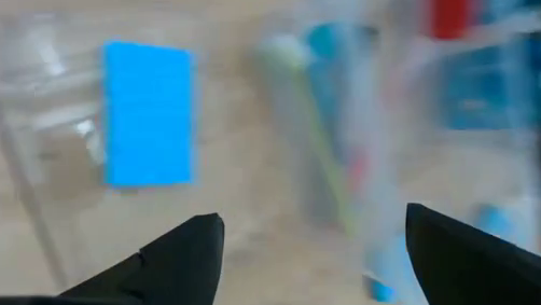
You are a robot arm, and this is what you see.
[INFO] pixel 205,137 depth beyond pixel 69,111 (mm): 48
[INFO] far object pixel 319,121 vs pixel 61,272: pixel 319,121
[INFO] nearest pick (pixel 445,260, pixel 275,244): pixel 445,260
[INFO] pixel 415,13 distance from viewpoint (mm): 421
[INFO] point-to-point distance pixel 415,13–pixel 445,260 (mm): 413
